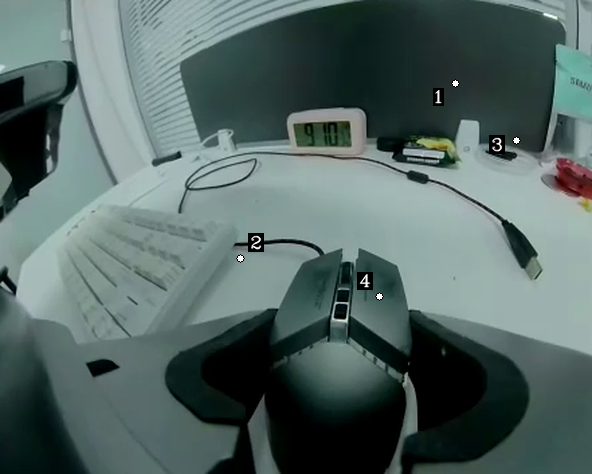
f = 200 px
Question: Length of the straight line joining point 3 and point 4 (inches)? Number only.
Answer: 14.9

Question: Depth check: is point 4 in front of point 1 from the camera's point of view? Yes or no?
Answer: Yes

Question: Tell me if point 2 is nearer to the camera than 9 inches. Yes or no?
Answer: Yes

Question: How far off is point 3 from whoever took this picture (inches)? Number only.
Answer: 7.4

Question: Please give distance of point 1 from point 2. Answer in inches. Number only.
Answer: 15.0

